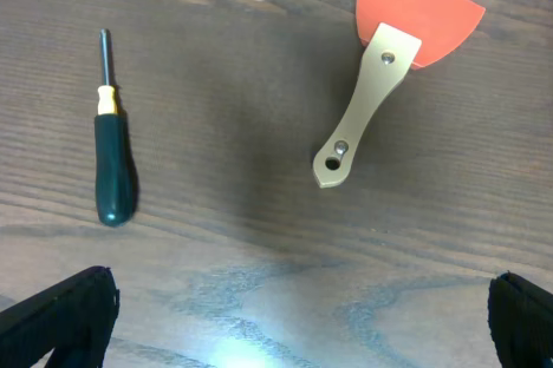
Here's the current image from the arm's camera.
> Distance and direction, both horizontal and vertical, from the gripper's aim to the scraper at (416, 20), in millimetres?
85 right, 37 up
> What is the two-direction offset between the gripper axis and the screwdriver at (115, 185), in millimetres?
123 left, 55 down
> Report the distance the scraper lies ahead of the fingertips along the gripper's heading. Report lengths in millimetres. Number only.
235
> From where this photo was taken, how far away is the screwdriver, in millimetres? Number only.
249
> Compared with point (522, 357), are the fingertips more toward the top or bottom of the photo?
top
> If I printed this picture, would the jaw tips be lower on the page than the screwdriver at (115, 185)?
yes
